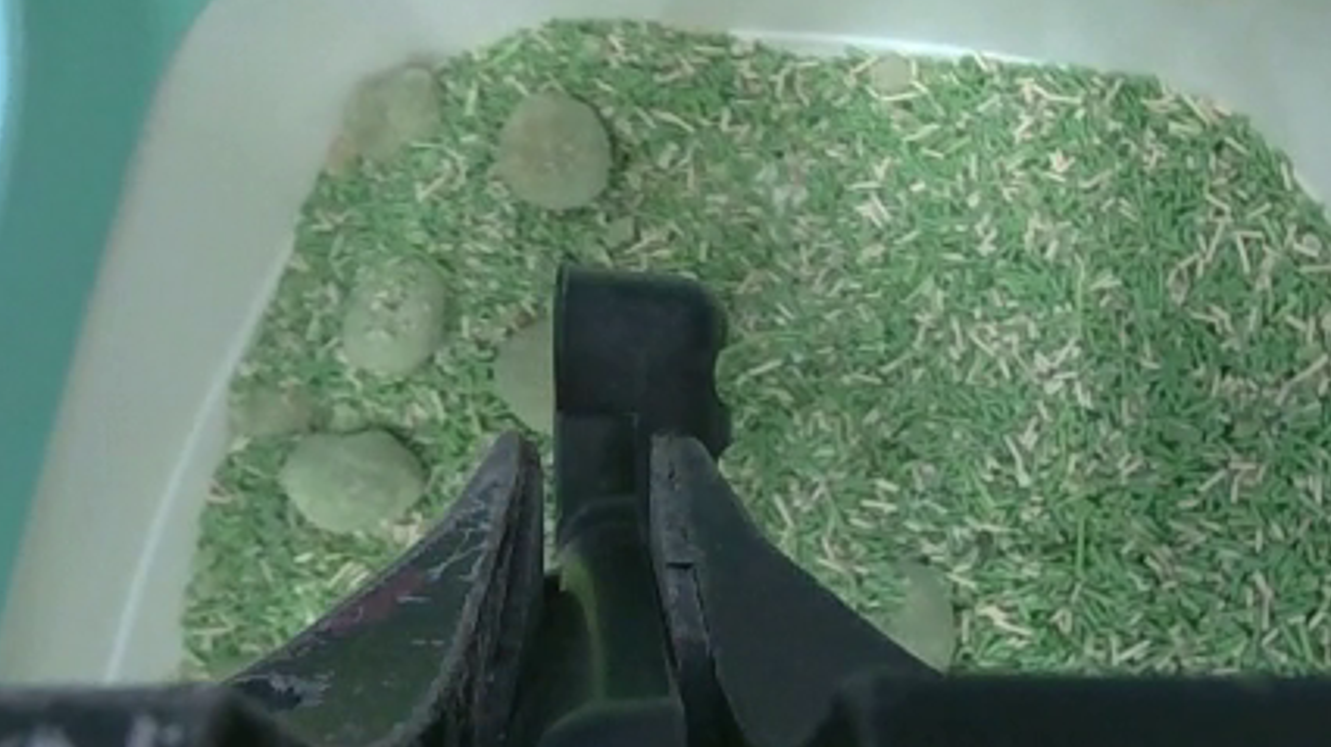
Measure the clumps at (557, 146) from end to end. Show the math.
True size ≈ 3.4 cm
Endpoints: (540, 208), (572, 97)
Apparent size = √((572 - 540)² + (208 - 97)²) = 116 px
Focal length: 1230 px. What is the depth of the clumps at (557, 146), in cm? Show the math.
Depth = focal length · true size / apparent size = 1230 · 3.4 / 116 = 36.1 cm
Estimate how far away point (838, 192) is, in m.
0.34
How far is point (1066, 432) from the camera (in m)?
0.30
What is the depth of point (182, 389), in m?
0.34
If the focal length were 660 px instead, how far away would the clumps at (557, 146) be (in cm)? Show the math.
Depth = focal length · true size / apparent size = 660 · 3.4 / 116 = 19.3 cm
